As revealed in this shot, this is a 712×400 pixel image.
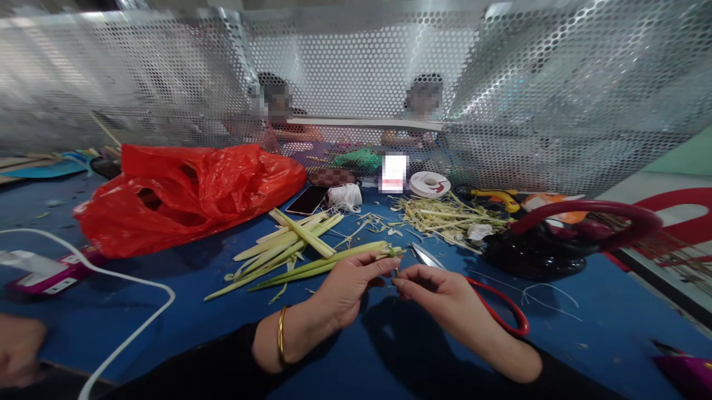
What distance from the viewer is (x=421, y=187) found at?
19.03 inches

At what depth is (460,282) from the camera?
0.632ft

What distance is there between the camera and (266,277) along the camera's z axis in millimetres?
303

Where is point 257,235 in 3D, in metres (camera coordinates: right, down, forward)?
(-0.220, 0.109, 0.400)

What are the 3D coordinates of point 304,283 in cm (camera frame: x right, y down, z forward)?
(-8.3, 19.4, 29.8)

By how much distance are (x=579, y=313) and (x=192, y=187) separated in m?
0.69

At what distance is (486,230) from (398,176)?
28.9 centimetres

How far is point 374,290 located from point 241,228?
346 millimetres

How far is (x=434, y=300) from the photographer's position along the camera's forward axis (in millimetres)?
182

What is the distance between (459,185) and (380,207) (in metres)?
0.27

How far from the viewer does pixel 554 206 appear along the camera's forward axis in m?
0.24

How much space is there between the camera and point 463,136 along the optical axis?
1.623 feet

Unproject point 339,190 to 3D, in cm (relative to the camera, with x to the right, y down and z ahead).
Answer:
(-3.3, -3.2, 45.0)

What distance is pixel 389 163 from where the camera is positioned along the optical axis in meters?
0.52

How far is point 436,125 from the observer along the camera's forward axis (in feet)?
1.38

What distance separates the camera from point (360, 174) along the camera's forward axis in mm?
614

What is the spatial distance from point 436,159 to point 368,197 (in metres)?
0.26
